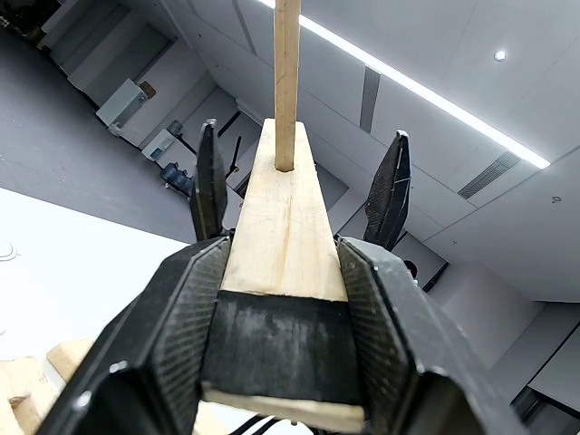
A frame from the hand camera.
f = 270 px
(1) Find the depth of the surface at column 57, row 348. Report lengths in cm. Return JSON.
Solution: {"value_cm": 25.4}
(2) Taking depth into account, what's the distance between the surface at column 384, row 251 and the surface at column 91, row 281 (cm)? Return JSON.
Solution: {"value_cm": 44.9}
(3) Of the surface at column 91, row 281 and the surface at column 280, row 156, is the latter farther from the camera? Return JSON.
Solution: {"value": false}
